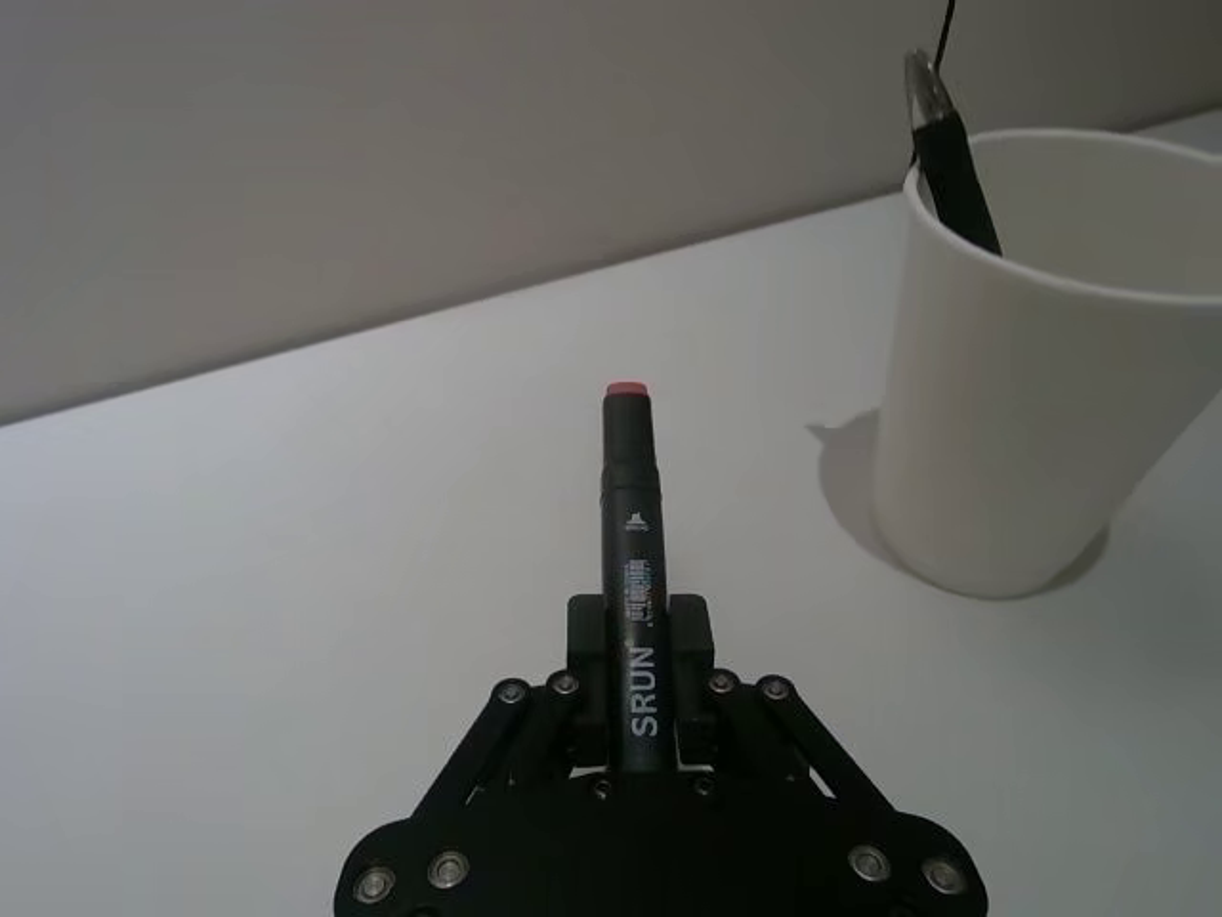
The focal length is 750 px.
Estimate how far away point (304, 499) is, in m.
0.273
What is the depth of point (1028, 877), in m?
0.171
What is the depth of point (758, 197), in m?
0.408
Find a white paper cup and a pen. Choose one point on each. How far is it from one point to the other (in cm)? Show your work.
White paper cup: at (1032, 383), depth ≈ 16.5 cm
Pen: at (631, 537), depth ≈ 17.9 cm
Offset across the image ≈ 9.5 cm
Depth offset = 17.9 - 16.5 = 1.4 cm
Total distance = √(offset across the image² + depth offset²) = √(9.5² + 1.4²) = 9.6 cm
